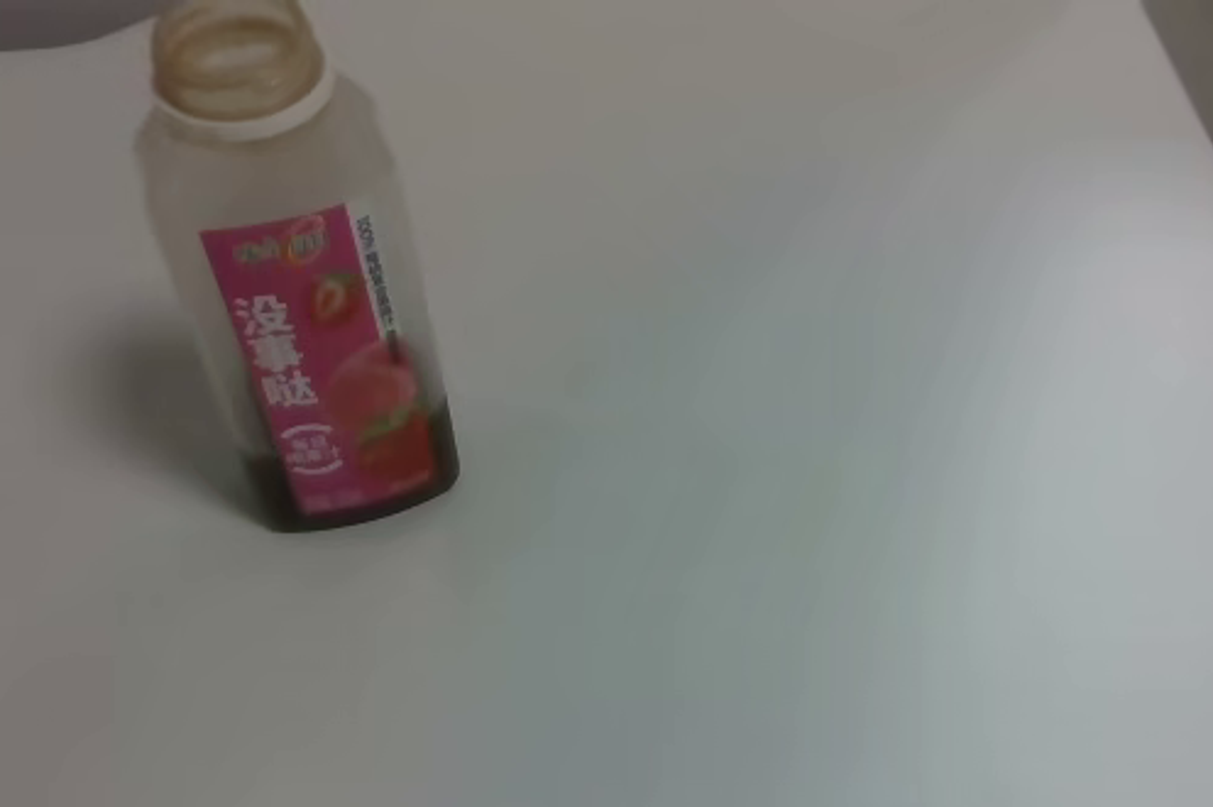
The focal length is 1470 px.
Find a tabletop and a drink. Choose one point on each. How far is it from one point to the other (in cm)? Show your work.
Tabletop: pixel (937, 612), depth ~ 41.9 cm
Drink: pixel (302, 306), depth ~ 37.3 cm
Gap in the image plane ~ 18.4 cm
Depth gap = 41.9 - 37.3 = 4.6 cm
Total distance = sqrt(gap in the image plane**2 + depth gap**2) = sqrt(18.4**2 + 4.6**2) = 19.0 cm
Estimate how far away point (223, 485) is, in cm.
44.2
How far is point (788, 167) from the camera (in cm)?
55.1
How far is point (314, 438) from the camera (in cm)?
40.6
